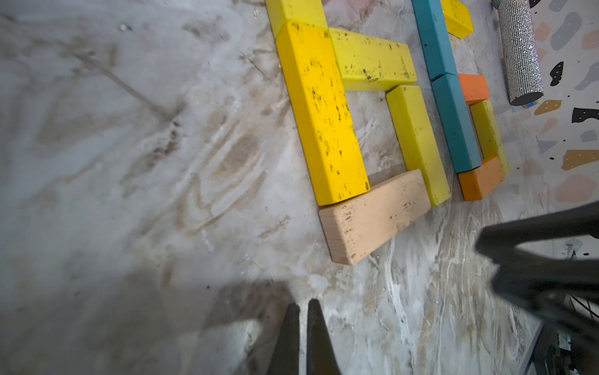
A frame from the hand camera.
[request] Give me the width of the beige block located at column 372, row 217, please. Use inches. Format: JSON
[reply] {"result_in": 1.1}
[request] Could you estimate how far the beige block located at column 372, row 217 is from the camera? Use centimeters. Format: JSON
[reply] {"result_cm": 11.7}
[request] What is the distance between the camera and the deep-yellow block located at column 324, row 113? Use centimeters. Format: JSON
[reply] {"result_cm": 10.8}
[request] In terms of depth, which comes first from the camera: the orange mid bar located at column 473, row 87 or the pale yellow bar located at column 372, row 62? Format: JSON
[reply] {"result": "pale yellow bar"}
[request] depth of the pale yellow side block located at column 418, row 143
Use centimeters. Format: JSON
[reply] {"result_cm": 15.7}
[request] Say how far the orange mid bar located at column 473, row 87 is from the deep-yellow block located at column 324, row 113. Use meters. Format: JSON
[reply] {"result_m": 0.242}
